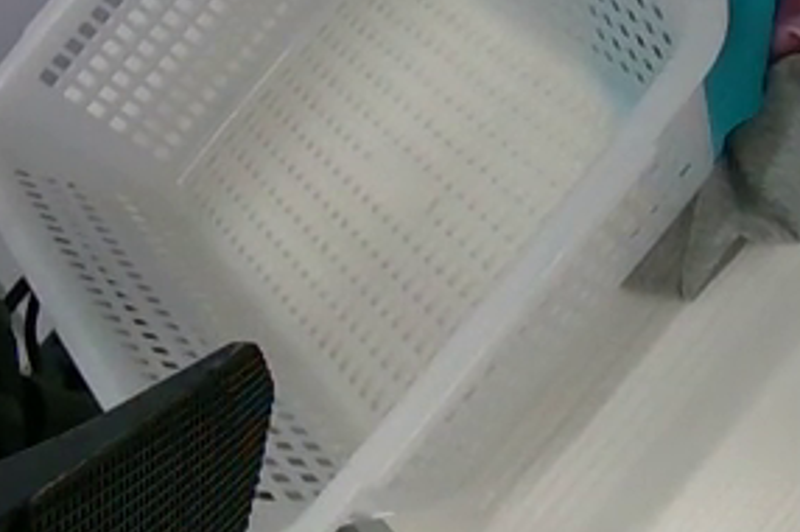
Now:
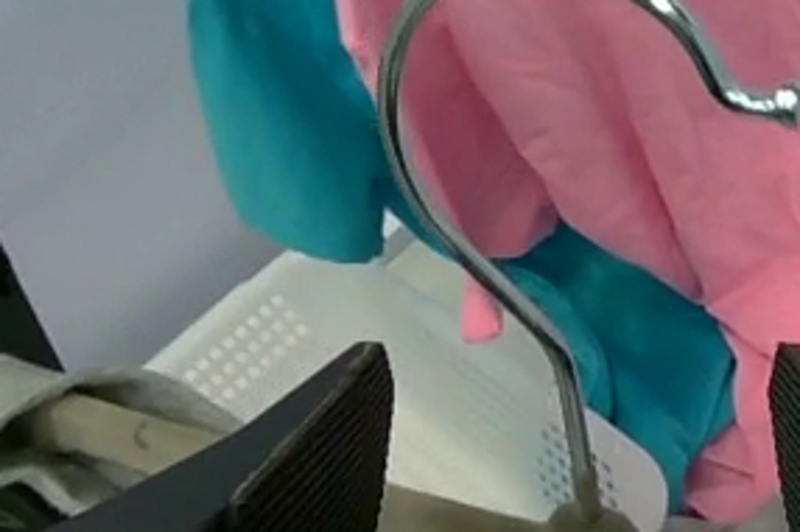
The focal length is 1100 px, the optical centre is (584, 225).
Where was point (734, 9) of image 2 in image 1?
out of view
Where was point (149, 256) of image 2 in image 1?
out of view
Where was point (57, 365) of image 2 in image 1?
moved
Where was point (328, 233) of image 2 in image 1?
out of view
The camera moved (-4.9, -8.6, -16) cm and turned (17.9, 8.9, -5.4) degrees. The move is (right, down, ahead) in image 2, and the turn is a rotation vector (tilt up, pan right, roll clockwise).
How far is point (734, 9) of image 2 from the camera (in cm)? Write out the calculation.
In image 1: out of view, so can't triangulate
Depth ≈ 59.8 cm
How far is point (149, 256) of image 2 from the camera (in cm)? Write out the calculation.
In image 1: out of view, so can't triangulate
Depth ≈ 85.3 cm
